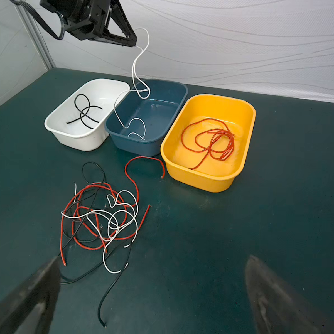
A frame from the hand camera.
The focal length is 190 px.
I need to line up with the blue tub located at (x=136, y=148). How far sideways? Use cm.
3.1 centimetres left
If the end effector travels 16 centimetres straight along where it's pointed, does it stop short of the blue tub located at (x=136, y=148)? Return a boolean.
true
